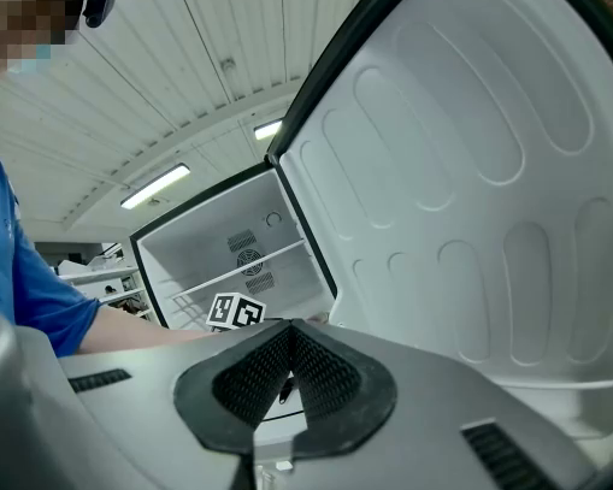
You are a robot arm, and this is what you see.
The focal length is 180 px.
Which is farther from the spot the photo was taken from, point x=218, y=123 or point x=147, y=105?

point x=218, y=123

Which is farther from the spot the photo was taken from, point x=152, y=277 or point x=200, y=147?

point x=200, y=147

Which is farther from the spot the photo was taken from, point x=323, y=83 or point x=424, y=131?

point x=323, y=83

depth from camera for point x=417, y=105
Report lengths in millimetres. Number only.

114

Length of the straight line joining point x=417, y=105 and point x=424, y=131 in millimetres? Number only.

23

